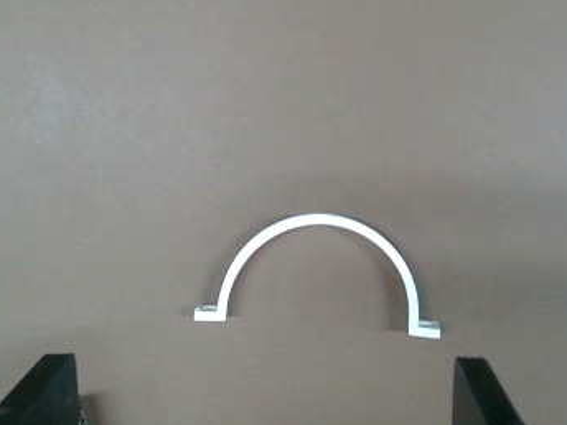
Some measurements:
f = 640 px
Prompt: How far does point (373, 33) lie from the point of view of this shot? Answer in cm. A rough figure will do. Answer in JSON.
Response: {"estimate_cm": 52}

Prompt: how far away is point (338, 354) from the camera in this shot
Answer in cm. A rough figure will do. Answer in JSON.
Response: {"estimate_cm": 55}

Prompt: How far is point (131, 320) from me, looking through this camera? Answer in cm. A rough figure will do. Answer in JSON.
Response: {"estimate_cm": 55}

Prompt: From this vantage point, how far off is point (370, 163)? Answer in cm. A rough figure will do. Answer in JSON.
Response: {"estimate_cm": 53}

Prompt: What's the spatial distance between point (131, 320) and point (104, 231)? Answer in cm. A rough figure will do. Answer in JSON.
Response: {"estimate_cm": 8}

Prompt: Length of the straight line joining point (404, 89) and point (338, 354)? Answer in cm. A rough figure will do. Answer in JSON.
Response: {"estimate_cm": 23}

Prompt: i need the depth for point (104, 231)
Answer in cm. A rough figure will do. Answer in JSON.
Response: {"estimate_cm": 54}

